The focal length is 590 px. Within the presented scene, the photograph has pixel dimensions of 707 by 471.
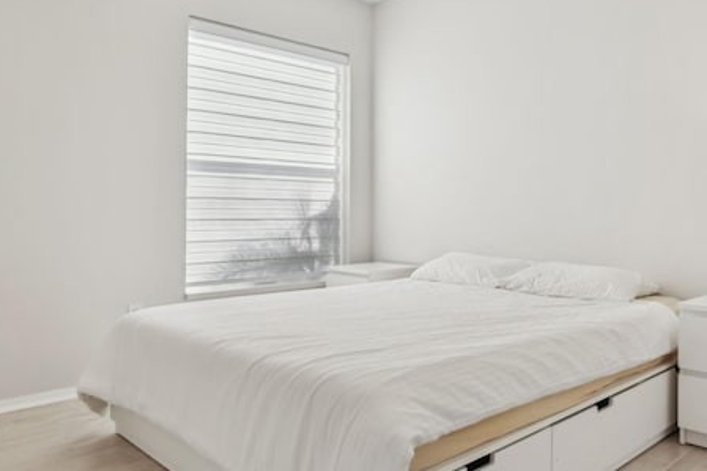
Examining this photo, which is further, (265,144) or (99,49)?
(265,144)

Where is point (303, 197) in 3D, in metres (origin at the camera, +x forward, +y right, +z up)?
(4.51, -0.38, 0.29)

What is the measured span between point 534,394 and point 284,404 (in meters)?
0.83

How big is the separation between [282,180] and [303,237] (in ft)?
1.53

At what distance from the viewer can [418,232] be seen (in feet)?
15.0

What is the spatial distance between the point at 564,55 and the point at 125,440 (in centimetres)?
325

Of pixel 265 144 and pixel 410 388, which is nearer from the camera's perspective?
pixel 410 388

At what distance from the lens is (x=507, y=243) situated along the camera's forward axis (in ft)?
13.0

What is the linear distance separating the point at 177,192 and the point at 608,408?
2.76m

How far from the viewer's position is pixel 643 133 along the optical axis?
3.30 m

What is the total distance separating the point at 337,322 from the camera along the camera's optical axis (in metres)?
2.50

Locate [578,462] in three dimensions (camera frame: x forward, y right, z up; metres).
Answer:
(2.17, 0.82, -0.82)

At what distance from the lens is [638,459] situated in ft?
8.24

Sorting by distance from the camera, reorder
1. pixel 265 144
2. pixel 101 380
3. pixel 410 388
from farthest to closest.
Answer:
pixel 265 144, pixel 101 380, pixel 410 388

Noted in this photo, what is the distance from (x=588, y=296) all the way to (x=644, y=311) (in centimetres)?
34

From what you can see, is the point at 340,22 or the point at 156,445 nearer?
the point at 156,445

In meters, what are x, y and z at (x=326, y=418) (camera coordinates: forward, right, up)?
(1.64, -0.07, -0.50)

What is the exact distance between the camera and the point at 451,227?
14.2 ft

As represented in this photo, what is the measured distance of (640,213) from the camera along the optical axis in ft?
10.9

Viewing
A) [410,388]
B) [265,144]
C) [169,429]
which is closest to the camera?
[410,388]

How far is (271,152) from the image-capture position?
14.1 feet

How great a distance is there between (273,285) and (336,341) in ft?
7.19

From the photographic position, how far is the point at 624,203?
339 centimetres
